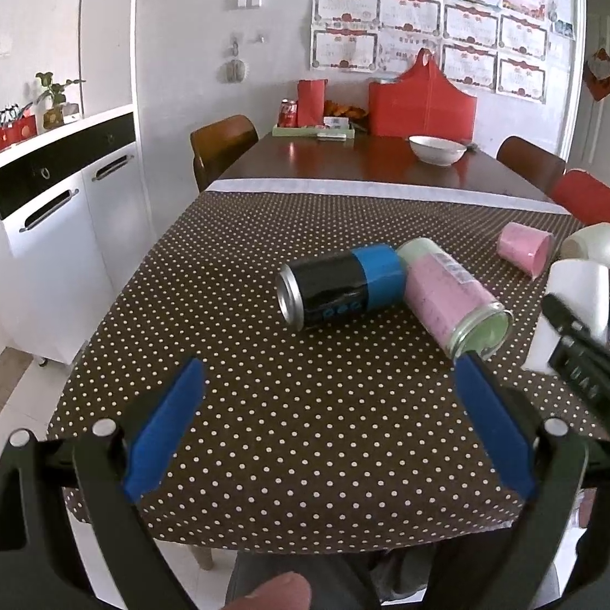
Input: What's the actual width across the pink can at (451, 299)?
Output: 6.5 centimetres
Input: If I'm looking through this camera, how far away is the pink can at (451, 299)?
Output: 27.6 centimetres
